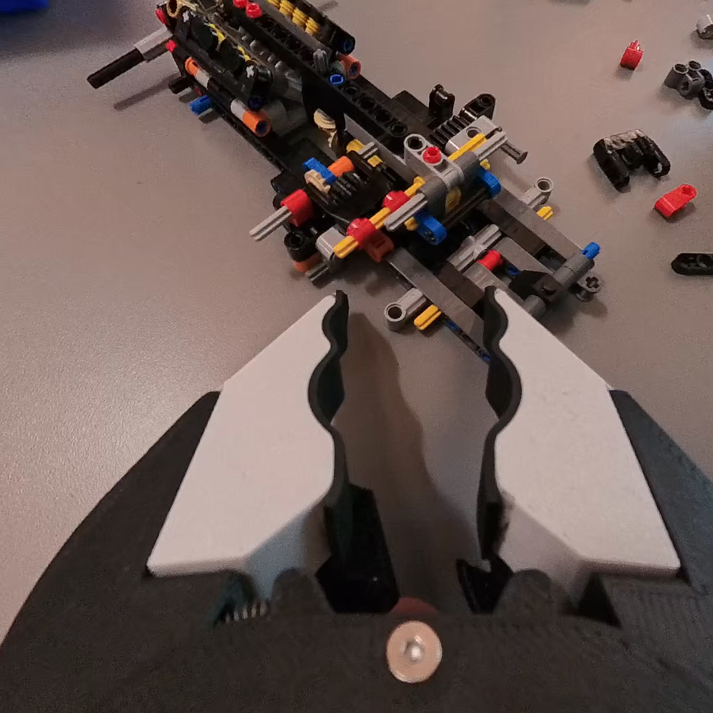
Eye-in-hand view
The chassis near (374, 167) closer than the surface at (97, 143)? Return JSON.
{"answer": true}
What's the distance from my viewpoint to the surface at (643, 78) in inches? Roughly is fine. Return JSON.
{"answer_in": 8}
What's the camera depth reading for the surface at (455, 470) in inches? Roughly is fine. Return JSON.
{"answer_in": 5}
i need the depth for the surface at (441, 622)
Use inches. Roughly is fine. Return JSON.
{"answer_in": 2}
